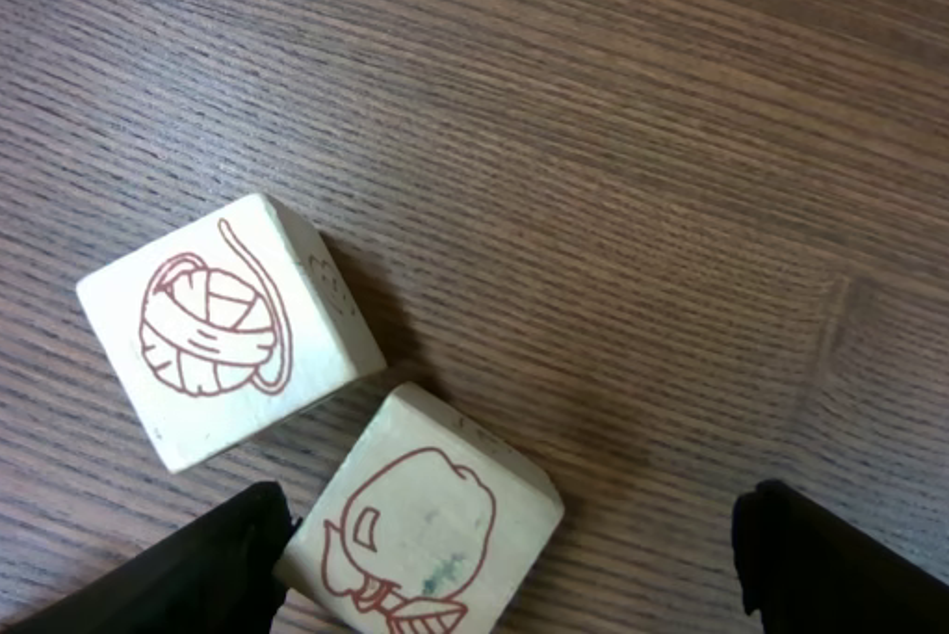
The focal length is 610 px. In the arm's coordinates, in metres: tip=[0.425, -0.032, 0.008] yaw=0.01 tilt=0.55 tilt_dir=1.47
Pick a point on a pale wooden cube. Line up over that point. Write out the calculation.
Pale wooden cube: at (231, 328)
Going straight down, the gripper lands at: (516, 514)
Error right in the picture ≈ -0.041 m
Error up in the picture ≈ 0.028 m
Picture right, in the arm's axes = (cos(yaw), sin(yaw)) = (cos(0.01), sin(0.01)) = (1.000, 0.010)
Picture up, in the arm's axes = (-sin(yaw), cos(yaw)) = (-0.010, 1.000)
Move = error right × picture right + error up × picture up = -0.041 × (1.000, 0.010) + 0.028 × (-0.010, 1.000) = (-0.041, 0.028) m
Target = tip + move = (0.425, -0.032) + (-0.041, 0.028) = (0.384, -0.004) m
Length of the move = √((-0.041)² + 0.028²) = 0.050 m
Lined up before the move (within 0.02 m)? 0.050 ≥ 0.02, so no
